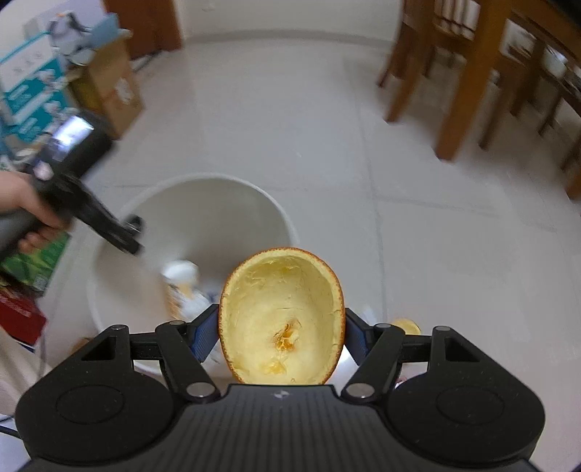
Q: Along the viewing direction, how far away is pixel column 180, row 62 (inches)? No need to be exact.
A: 47 in
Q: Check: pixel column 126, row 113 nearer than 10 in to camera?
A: no
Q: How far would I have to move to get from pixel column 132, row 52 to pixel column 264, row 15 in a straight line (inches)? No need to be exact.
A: 38 in
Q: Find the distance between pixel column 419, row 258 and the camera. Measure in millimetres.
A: 581 mm
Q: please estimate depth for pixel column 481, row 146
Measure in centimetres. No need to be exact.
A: 82 cm
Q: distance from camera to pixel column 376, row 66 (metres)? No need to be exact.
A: 1.16 m
